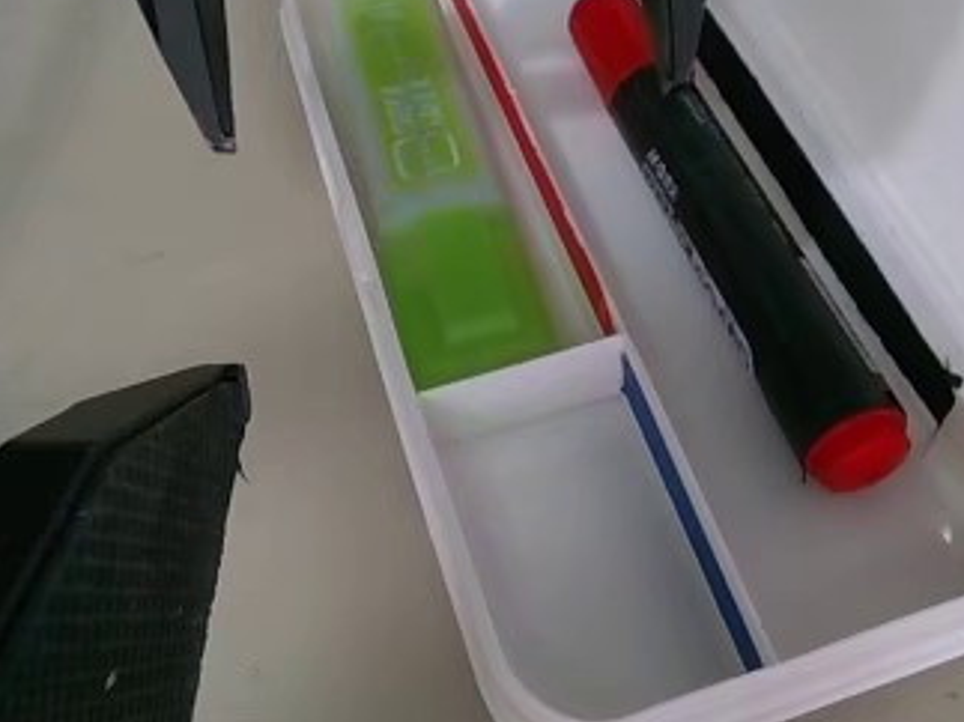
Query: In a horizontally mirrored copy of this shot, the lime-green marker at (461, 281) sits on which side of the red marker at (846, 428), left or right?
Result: right
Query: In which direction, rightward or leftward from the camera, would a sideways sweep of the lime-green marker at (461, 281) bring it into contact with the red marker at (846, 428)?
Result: rightward
